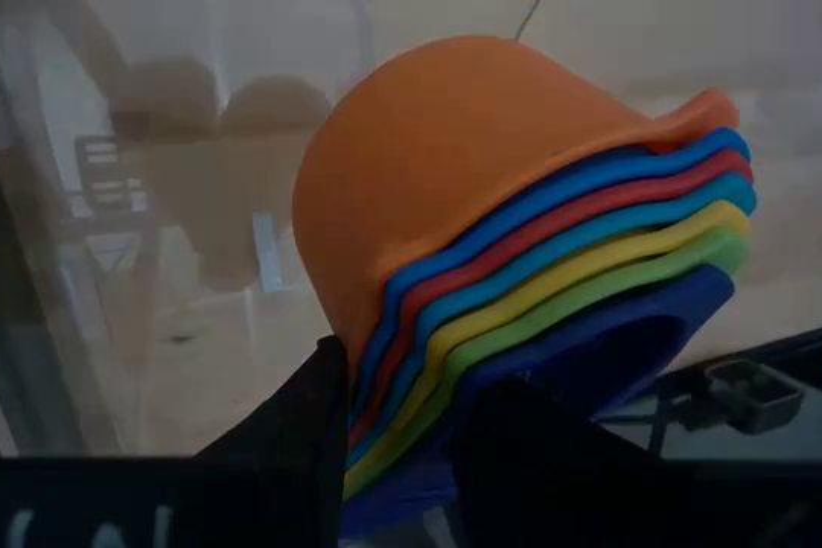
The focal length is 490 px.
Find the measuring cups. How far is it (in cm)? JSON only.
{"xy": [474, 198], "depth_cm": 7.6}
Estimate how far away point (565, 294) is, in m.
0.074
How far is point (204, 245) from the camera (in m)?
0.224
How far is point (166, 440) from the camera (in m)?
0.253
